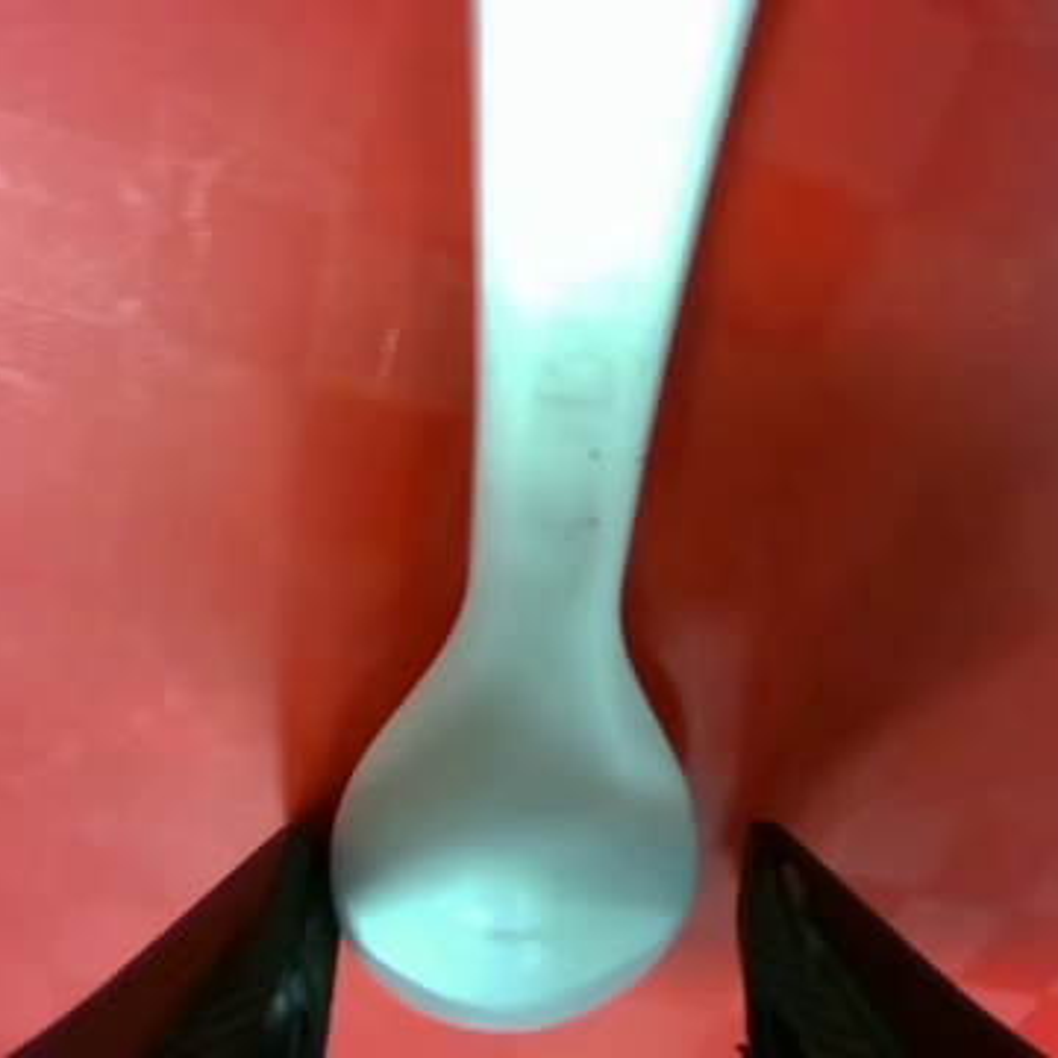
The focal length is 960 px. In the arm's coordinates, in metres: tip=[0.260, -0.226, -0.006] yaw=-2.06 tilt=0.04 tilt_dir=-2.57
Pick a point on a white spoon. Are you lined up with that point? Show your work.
White spoon: pixel (518, 833)
Spot straight below the gripper: (532, 869)
Error right in the image ~ -0.001 m
Error up in the image ~ 0.012 m
Image right, in the arm's axes = (cos(yaw), sin(yaw)) = (cos(-2.06), sin(-2.06)) = (-0.470, -0.883)
Image up, in the arm's axes = (-sin(yaw), cos(yaw)) = (0.883, -0.470)
Move = error right * image right + error up * image up = -0.001 * (-0.470, -0.883) + 0.012 * (0.883, -0.470) = (0.011, -0.005) m
New position = tip + move = (0.260, -0.226) + (0.011, -0.005) = (0.271, -0.231) m
Distance to move = sqrt(0.011**2 + (-0.005)**2) = 0.012 m
Lined up (within 0.02 m)? 0.012 < 0.02, so yes
